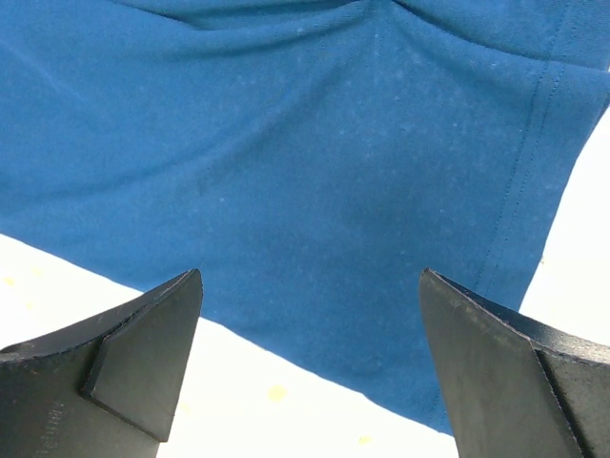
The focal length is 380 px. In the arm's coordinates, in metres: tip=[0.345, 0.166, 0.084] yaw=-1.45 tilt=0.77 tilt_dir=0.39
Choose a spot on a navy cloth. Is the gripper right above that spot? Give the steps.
Navy cloth: at (310, 152)
Spot straight below the gripper: (341, 249)
Gap right in the picture ≈ -0.018 m
Gap up in the picture ≈ 0.056 m
Picture right, in the arm's axes = (cos(yaw), sin(yaw)) = (cos(-1.45), sin(-1.45)) = (0.121, -0.993)
Picture up, in the arm's axes = (-sin(yaw), cos(yaw)) = (0.993, 0.121)
Move = gap right × picture right + gap up × picture up = -0.018 × (0.121, -0.993) + 0.056 × (0.993, 0.121) = (0.053, 0.025) m
Goal = tip + move = (0.345, 0.166) + (0.053, 0.025) = (0.398, 0.191) m
Length of the move = √(0.053² + 0.025²) = 0.059 m
Lined up (within 0.02 m)? 0.059 ≥ 0.02, so no
